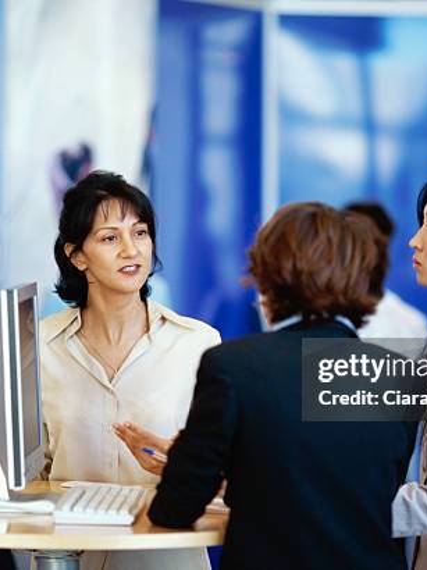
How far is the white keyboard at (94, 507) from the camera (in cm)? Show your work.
Opposite edges: (57, 503), (143, 506)
Physical span ≈ 18.0 cm
Span in pixels = √((143 − 57)² + (506 − 503)²) = 86 px
Focal length ≈ 2290 px
Distance from the camera = focal length × physical span / span in pixels = 2290 × 18.0 / 86 = 479.3 cm
